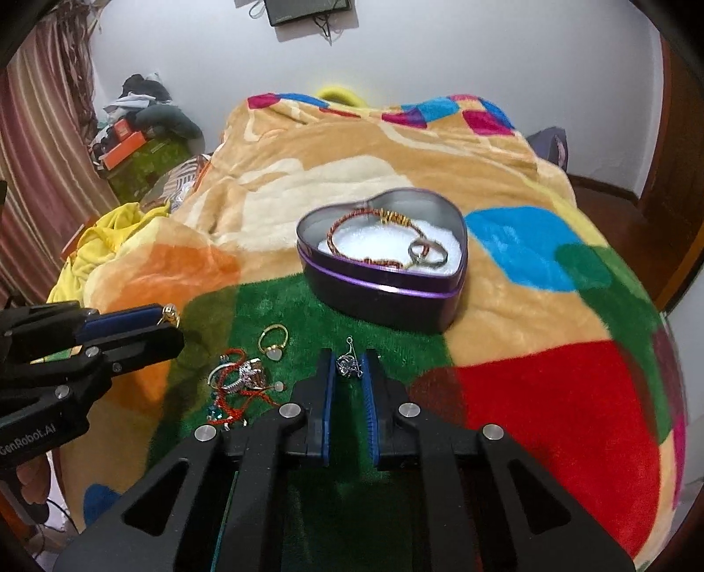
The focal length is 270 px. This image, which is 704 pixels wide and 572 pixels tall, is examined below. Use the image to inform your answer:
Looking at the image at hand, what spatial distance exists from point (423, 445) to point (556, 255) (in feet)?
0.560

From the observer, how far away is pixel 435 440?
6.5 centimetres

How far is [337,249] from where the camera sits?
15.4 centimetres

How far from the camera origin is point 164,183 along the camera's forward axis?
37.84 inches

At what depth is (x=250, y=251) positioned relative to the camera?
8.00 inches

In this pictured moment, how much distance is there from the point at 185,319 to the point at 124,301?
5.6cm

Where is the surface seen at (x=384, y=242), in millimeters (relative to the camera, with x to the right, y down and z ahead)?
(24, -29, 156)

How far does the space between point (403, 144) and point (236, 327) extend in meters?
0.271

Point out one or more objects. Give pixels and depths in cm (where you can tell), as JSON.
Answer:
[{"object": "small silver earring", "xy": [348, 365], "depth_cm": 12.4}, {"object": "gold ring", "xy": [273, 341]}, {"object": "red braided bracelet", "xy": [365, 238]}, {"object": "purple heart-shaped tin", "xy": [374, 295], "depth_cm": 12.5}, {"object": "curtain", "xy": [39, 154]}, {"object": "colourful fleece blanket", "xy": [550, 396], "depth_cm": 8.8}]

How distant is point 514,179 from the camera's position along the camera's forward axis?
226 mm

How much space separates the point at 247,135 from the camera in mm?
536

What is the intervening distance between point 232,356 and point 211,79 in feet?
5.679

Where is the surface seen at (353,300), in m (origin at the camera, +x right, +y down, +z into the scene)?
(0.005, 0.004, 0.134)

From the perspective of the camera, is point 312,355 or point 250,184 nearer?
point 312,355

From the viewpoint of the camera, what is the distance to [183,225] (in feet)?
0.691

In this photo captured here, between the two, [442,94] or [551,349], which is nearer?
[551,349]

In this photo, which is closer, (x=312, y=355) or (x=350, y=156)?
(x=312, y=355)

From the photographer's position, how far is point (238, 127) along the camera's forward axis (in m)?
0.567
